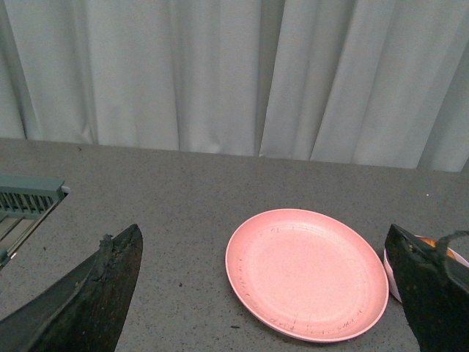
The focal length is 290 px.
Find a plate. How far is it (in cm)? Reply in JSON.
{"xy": [302, 270], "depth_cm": 42.8}
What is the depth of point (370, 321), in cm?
35.0
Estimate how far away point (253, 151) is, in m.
0.723
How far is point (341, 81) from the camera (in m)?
0.598
